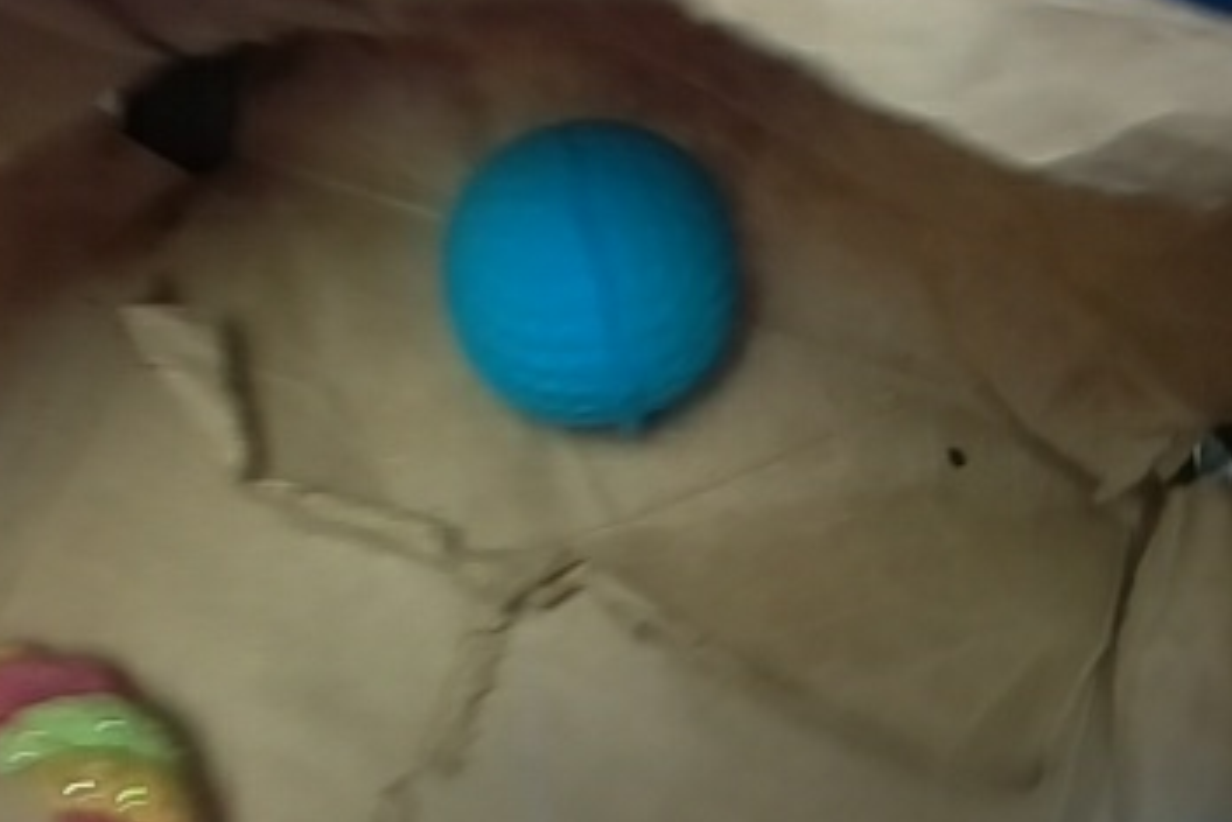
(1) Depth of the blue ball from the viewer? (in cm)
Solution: ~14.1cm
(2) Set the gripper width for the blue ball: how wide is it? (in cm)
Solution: ~3.8cm
